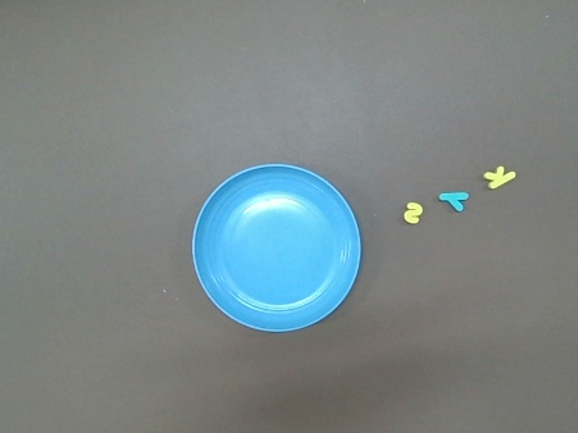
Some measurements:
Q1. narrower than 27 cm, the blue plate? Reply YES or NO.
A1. YES.

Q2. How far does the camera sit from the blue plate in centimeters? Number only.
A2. 60.0

